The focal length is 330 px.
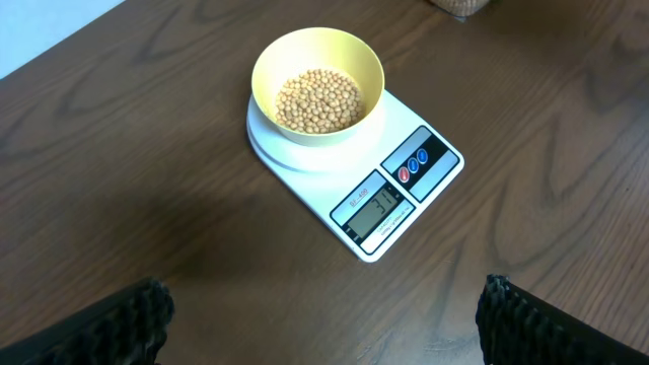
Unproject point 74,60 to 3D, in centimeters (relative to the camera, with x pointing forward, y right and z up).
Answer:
(41.1, -31.9, 15.4)

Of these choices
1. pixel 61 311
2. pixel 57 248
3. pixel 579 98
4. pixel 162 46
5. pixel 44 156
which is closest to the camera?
pixel 61 311

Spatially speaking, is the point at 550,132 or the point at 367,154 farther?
the point at 550,132

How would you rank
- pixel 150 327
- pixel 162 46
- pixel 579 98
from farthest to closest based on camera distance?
pixel 162 46, pixel 579 98, pixel 150 327

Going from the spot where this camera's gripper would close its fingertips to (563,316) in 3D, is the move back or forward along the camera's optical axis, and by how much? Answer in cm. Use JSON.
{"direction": "back", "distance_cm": 2.4}

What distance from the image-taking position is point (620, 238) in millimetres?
322

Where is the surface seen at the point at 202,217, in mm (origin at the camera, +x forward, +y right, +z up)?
(332, -126, -35)

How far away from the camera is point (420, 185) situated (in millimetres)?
327

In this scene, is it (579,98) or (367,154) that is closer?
(367,154)

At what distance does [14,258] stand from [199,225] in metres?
0.18

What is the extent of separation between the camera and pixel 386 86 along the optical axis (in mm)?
391

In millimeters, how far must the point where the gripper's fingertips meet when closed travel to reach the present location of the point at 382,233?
220

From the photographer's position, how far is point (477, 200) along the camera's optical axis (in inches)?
13.29

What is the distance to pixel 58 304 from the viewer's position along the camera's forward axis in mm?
301

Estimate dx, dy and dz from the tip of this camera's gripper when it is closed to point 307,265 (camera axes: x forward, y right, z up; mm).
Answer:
(218, -18, -45)

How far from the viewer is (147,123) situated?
0.37 meters

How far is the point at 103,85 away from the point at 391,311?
416mm

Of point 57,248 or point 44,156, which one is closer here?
point 57,248

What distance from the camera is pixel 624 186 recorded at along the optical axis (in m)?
0.34

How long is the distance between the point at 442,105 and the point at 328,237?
0.668 ft

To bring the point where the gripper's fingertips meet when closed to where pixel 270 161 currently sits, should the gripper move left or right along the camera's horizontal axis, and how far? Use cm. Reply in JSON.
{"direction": "left", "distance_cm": 5.6}

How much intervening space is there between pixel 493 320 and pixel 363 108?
0.826ft

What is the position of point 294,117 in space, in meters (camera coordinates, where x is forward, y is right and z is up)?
(0.315, -0.031, 0.063)

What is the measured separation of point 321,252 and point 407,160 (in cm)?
12.5

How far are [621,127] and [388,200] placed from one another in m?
0.29

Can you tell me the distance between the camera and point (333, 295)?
0.993 feet

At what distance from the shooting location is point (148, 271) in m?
0.31
